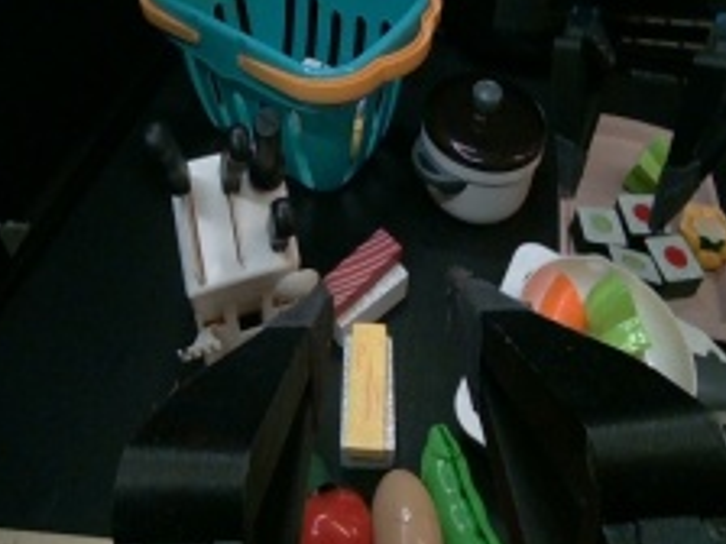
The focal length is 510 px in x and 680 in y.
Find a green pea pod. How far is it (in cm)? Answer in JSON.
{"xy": [458, 519], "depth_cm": 30.7}
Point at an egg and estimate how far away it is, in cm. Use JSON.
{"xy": [409, 539], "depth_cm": 29.2}
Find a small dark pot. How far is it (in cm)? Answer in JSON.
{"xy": [484, 182], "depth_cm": 46.9}
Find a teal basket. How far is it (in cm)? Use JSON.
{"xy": [290, 14], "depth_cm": 62.4}
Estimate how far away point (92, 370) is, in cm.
40.1
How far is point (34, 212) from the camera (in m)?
0.475
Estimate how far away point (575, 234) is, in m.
0.488
